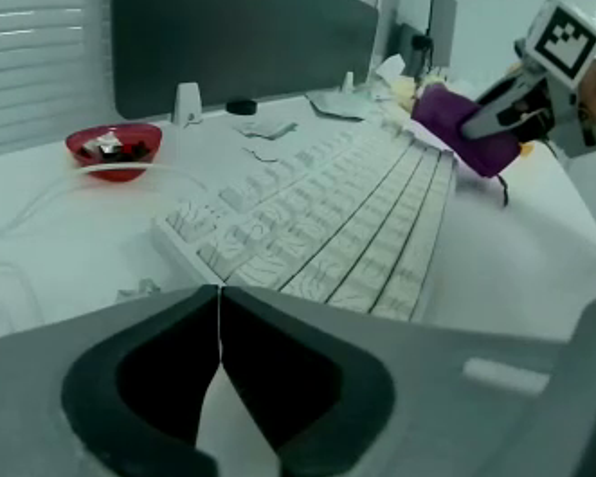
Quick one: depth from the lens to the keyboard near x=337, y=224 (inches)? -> approximately 6.9 in
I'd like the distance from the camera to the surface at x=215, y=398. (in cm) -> approximately 11.9 cm
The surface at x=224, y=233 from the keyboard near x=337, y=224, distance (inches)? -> approximately 2.9 in
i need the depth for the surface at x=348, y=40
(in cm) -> approximately 59.4 cm
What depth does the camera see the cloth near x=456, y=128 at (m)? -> approximately 0.317 m
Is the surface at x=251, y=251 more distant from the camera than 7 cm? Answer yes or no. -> yes
